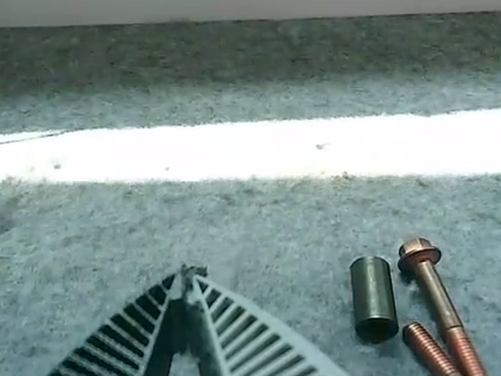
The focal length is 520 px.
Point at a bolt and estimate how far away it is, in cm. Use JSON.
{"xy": [418, 254], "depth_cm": 24.4}
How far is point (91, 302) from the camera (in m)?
0.24
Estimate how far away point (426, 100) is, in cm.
36.3
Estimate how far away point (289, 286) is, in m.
0.25
